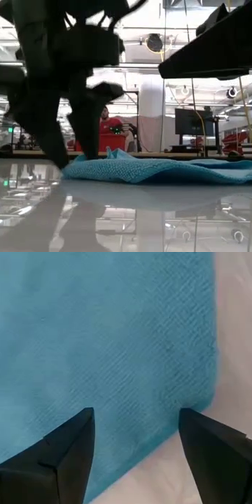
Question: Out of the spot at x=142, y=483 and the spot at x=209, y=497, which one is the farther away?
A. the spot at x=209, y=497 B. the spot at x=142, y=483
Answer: B. the spot at x=142, y=483

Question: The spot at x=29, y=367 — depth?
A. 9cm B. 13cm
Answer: B. 13cm

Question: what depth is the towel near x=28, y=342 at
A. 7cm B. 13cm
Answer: B. 13cm

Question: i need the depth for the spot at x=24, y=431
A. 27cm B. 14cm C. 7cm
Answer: B. 14cm

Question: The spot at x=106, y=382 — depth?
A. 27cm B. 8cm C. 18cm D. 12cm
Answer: D. 12cm

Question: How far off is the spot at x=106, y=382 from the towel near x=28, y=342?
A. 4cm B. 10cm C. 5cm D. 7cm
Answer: C. 5cm

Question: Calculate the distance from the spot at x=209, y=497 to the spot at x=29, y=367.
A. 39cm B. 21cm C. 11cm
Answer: C. 11cm

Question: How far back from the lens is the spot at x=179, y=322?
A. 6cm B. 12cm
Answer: B. 12cm

